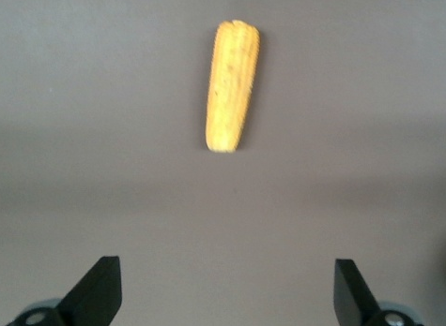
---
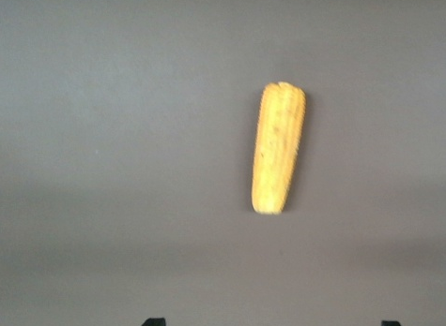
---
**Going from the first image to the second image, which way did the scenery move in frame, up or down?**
Down.

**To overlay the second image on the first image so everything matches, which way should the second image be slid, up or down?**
Up.

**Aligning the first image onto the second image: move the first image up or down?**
Down.

